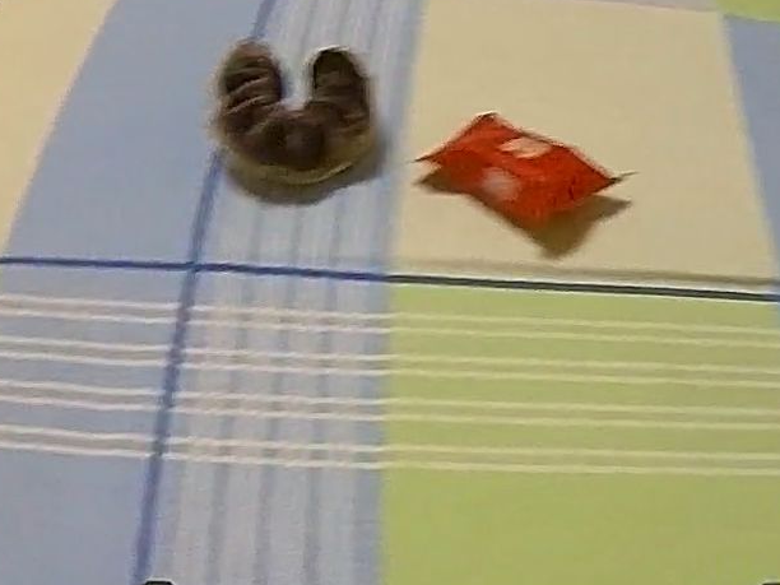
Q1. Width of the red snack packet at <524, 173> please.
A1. 3.3 cm

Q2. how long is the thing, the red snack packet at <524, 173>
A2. 5.5 cm

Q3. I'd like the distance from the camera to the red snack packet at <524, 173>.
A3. 33.1 cm

